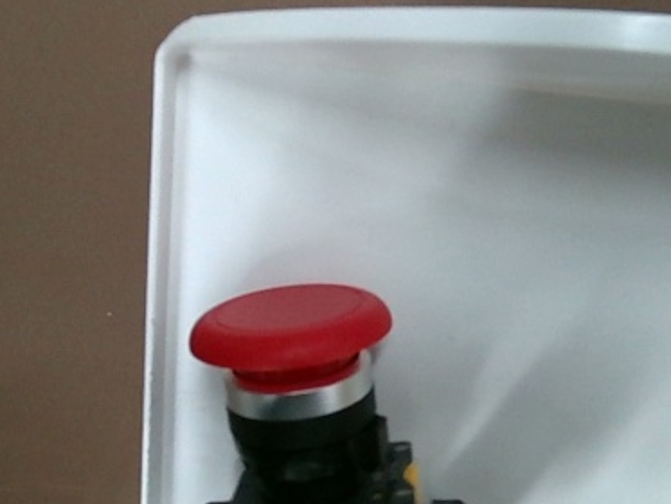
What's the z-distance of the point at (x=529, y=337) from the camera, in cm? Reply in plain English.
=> Approximately 14.9 cm.
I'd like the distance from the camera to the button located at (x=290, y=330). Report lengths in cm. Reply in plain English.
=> The depth is 12.9 cm.
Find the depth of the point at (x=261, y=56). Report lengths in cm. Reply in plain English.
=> 13.3 cm.
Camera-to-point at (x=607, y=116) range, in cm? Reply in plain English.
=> Depth: 13.6 cm.
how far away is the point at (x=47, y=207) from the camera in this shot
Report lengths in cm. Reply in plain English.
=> Maybe 30.6 cm.
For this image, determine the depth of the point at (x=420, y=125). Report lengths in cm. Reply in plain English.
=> 14.0 cm.
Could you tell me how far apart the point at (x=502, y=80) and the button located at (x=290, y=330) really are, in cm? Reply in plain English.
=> Best guess: 6.1 cm.
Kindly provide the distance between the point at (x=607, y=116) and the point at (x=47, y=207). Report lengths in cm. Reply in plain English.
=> Roughly 24.5 cm in a straight line.
